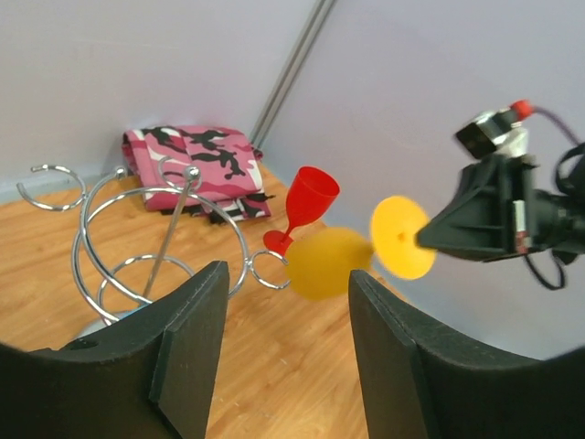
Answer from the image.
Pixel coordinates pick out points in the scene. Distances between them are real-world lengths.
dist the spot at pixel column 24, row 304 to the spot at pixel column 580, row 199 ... 25 inches.
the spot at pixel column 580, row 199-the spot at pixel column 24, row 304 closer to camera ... The spot at pixel column 580, row 199.
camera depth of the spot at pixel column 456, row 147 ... 31 inches.
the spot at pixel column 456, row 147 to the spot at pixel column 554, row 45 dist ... 9 inches.
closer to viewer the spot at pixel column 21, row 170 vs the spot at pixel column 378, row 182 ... The spot at pixel column 21, row 170.
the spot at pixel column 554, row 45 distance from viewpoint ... 26 inches.
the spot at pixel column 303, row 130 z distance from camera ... 38 inches.
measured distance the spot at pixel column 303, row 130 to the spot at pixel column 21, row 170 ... 23 inches.
